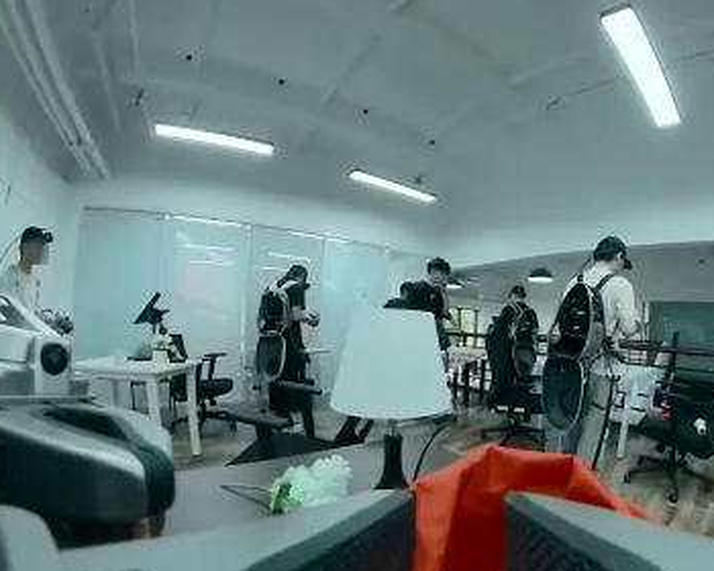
In camera coordinates, the spot at pixel (496, 80) has a depth of 2.91 m.
The Euclidean distance from the spot at pixel (441, 543) to the spot at pixel (568, 123) measures 4.51 m.
The distance of the spot at pixel (351, 231) from the spot at pixel (194, 266) is about 2.34 m.
The spot at pixel (529, 162) has a depth from the camera of 3.94 m.
Straight-line distance, the spot at pixel (529, 162) to the spot at pixel (496, 80): 1.51 m.
Between the spot at pixel (441, 543) and the spot at pixel (572, 105), the greater distance from the camera belongs to the spot at pixel (572, 105).
Between the spot at pixel (568, 123) and the spot at pixel (194, 266), the nearer to the camera turns out to be the spot at pixel (568, 123).
From the lens, the spot at pixel (351, 231) is about 5.14 m away.
